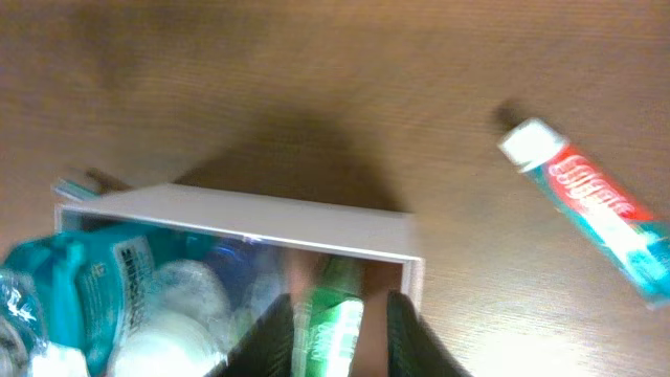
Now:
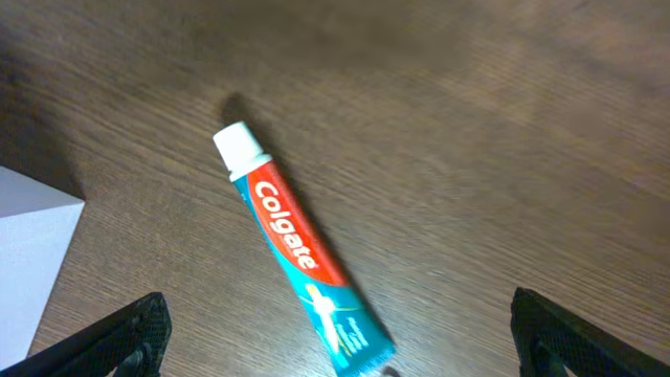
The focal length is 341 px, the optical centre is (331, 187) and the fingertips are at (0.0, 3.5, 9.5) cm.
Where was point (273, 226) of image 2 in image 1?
[573, 193]
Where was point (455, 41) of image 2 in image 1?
out of view
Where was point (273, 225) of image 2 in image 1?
[573, 192]
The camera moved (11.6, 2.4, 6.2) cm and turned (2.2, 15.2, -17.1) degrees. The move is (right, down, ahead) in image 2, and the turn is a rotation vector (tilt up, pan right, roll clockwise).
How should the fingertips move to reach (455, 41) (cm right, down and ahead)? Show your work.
Match in image 1: out of view, so can't triangulate
Depth ≈ 17.5 cm
Right of the camera = (x − centre x) × depth ÷ focal length = (455 − 331) × 17.5 ÷ 341 = 6.4 cm
Down from the camera = (y − centre y) × depth ÷ focal length = (41 − 187) × 17.5 ÷ 341 = -7.5 cm
From the fingertips = (right, down, depth) − fingertips = (6.4, -7.5, 17.5) − (0.0, 3.5, 9.5) = (6.4, -11.0, 8.0) cm
Between the fingers? no
